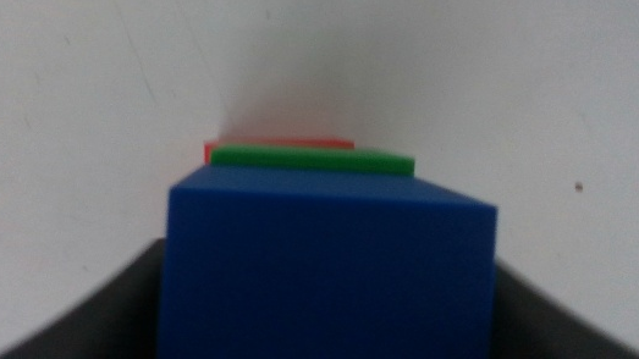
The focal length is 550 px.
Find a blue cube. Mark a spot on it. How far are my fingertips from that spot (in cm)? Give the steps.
Where the fingertips would meet: pixel (308, 285), depth ≈ 11.9 cm
Blue cube: pixel (328, 261), depth ≈ 9.9 cm
Forward = object depth - fingertip depth = 9.9 - 11.9 = -2.0 cm
Right of the fingertips ≈ 0.2 cm
Down from the fingertips ≈ -0.9 cm
Total distance = √(forward² + right² + down²) = √((-2.0)² + 0.2² + (-0.9)²) = 2.2 cm
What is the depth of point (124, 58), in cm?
23.1
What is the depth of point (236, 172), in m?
0.158
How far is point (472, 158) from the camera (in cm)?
24.3
